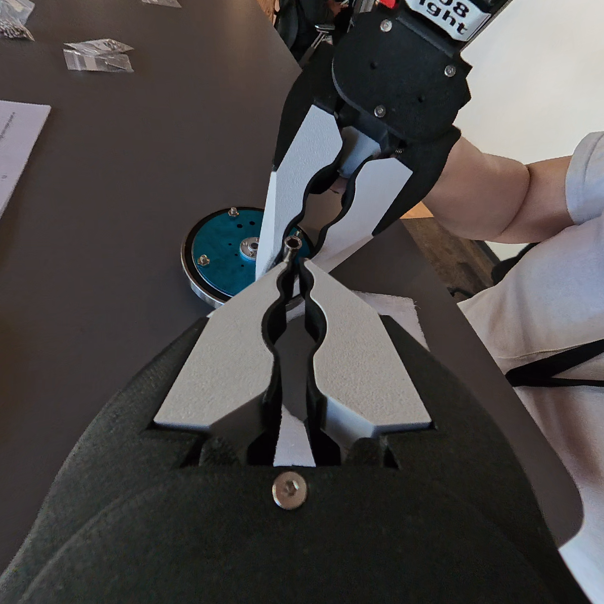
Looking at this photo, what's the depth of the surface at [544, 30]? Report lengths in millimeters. 1652 mm.
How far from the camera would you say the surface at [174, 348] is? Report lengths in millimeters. 85 mm.
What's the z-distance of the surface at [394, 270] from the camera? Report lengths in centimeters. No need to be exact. 26 cm.
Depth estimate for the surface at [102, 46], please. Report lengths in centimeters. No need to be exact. 33 cm.
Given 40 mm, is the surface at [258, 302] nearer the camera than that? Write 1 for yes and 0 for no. 0
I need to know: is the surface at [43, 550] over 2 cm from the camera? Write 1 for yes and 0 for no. 1
